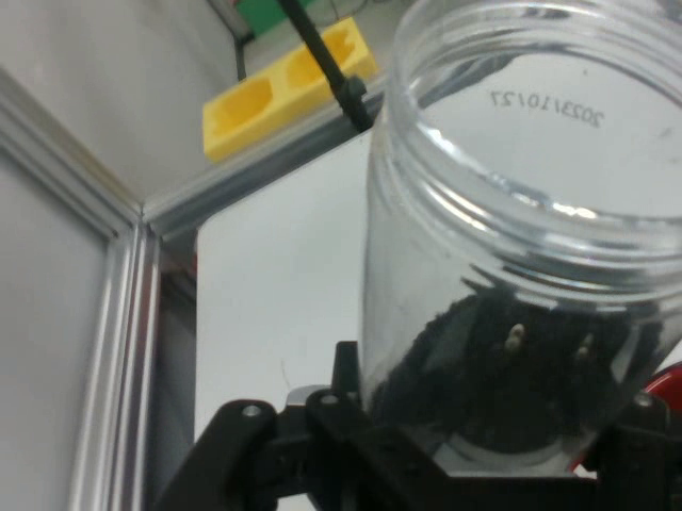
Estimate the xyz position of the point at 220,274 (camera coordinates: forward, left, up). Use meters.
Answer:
(0.759, 0.143, -0.022)

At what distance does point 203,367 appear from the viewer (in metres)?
0.673

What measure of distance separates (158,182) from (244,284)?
60.0 cm

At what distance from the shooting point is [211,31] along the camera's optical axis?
211.9cm

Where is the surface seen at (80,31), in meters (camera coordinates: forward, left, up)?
(1.248, 0.500, 0.431)

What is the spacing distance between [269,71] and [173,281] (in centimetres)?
38.0

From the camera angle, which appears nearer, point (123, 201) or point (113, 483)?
point (113, 483)

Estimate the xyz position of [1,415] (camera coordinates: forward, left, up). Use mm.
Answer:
(682, 356, -169)

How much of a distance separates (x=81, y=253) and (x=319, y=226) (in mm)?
406

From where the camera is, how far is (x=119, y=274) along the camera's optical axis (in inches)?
36.32

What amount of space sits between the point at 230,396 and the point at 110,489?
189 millimetres

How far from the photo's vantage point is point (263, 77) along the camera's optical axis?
41.45 inches

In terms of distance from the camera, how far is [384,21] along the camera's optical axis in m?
2.410

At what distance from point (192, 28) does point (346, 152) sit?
1.347m

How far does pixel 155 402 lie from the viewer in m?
0.852

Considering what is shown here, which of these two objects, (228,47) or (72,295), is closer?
(72,295)

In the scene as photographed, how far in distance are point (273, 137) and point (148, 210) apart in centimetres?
22.7

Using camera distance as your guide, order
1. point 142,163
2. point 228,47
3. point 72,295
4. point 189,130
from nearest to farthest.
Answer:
point 72,295
point 142,163
point 189,130
point 228,47

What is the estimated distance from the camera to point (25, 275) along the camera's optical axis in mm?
807

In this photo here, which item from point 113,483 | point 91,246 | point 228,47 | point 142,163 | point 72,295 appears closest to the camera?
point 113,483

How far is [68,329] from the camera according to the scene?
2.737ft

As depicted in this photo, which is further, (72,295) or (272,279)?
(72,295)

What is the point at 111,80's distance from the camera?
1.275m
